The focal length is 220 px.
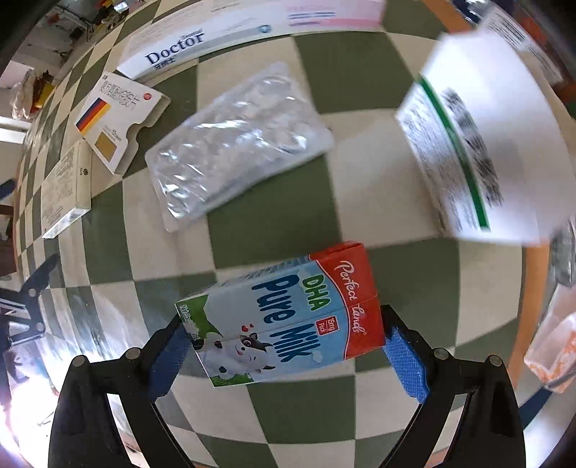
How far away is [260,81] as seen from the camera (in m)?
0.133

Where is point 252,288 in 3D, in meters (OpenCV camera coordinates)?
(-0.014, 0.018, 0.091)

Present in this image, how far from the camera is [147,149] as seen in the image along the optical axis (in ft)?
0.511

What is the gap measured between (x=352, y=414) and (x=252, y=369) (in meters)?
0.124

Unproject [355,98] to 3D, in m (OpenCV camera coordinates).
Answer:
(0.050, -0.107, 0.131)

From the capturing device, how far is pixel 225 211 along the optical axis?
5.83 inches

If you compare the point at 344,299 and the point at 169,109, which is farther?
the point at 169,109

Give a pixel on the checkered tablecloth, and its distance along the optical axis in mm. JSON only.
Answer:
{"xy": [360, 173], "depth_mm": 135}

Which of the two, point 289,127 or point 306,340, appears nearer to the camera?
point 306,340

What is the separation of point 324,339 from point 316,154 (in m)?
0.111

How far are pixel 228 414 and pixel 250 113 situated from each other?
258 mm

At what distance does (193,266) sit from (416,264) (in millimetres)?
160

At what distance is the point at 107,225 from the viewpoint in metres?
0.166

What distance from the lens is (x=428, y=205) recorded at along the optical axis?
5.08 inches

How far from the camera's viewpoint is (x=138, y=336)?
0.169 meters

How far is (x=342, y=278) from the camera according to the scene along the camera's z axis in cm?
9.1

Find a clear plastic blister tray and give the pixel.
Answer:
(238, 144)

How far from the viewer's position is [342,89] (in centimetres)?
13.1
